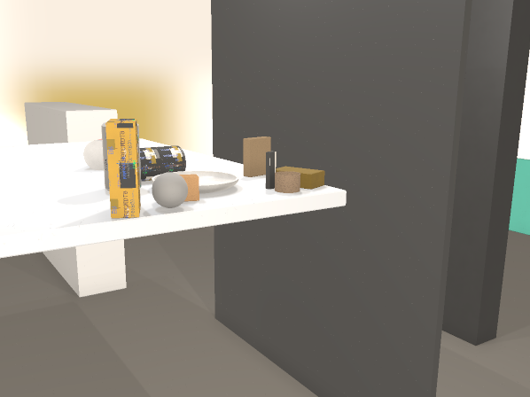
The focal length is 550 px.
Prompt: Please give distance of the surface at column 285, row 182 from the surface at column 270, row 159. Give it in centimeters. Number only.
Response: 5.7

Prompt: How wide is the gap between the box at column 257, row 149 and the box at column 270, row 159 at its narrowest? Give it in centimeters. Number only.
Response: 11.5

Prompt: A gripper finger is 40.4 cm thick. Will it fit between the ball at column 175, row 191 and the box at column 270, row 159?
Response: no

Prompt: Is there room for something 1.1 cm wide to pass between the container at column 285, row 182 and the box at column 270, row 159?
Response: no

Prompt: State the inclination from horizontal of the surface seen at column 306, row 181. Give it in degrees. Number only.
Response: 90

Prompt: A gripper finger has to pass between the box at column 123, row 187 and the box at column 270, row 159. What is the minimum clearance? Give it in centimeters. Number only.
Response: 25.3

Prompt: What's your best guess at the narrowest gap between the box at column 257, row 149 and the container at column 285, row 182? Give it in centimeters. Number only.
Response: 13.0

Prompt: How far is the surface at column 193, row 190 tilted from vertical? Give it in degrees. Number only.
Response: 0

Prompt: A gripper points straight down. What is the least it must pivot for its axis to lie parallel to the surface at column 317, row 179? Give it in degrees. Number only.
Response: 0

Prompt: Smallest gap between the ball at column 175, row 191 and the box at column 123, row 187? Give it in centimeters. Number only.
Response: 1.9

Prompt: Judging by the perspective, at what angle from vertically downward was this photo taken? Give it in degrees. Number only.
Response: 78

